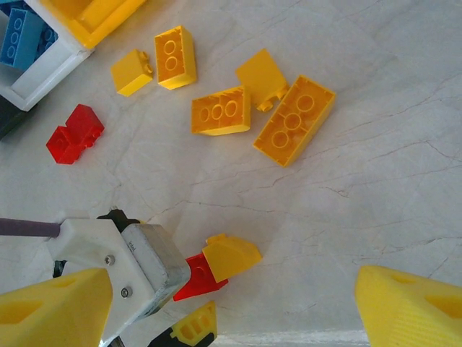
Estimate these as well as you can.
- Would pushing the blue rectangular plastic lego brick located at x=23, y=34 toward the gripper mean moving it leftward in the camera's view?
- no
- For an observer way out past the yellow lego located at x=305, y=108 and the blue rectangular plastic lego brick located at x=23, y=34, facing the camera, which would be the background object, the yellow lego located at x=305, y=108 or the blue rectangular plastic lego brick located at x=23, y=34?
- the yellow lego
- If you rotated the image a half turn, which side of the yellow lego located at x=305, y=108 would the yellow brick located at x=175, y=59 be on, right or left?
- right
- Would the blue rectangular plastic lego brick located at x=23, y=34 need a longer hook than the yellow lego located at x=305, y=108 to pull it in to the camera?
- yes
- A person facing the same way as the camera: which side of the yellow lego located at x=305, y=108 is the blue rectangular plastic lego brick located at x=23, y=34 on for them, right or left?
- left
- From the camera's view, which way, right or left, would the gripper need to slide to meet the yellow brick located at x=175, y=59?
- left
